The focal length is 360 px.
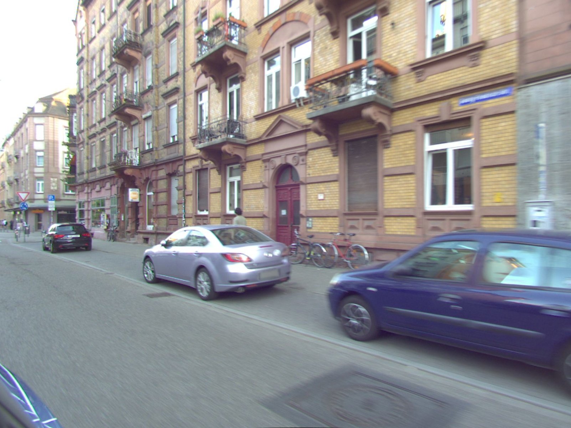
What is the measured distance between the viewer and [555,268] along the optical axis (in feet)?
10.5

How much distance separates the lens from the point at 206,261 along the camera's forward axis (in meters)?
7.04

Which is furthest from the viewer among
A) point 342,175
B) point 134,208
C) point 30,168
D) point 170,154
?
point 30,168

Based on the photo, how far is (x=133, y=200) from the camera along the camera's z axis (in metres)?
21.5

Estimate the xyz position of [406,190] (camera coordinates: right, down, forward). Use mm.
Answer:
(3134, -588, 9037)

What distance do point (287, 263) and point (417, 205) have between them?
378 cm

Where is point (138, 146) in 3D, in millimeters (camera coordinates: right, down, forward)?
(-8942, -3999, 22166)

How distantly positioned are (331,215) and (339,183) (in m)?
0.99

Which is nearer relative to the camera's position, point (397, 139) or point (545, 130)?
point (545, 130)

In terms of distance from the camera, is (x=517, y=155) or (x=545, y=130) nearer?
(x=545, y=130)

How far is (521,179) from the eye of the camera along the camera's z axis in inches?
280

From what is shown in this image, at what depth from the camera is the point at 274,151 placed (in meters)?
12.9

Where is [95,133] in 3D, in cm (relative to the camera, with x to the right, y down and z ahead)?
(-1491, -613, 2880)

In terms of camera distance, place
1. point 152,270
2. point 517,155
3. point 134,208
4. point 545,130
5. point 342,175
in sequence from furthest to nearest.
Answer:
point 134,208, point 342,175, point 152,270, point 517,155, point 545,130

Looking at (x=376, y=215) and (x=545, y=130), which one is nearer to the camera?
(x=545, y=130)

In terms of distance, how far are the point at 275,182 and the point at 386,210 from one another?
4919 mm

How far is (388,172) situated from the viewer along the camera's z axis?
30.7 feet

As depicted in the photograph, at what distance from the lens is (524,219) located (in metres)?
7.06

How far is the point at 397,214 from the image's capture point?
30.1 ft

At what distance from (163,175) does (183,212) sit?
10.3ft

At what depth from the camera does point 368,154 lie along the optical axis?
10095 millimetres

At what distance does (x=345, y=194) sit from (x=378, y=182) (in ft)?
3.99

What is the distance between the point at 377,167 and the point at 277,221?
4.61 m
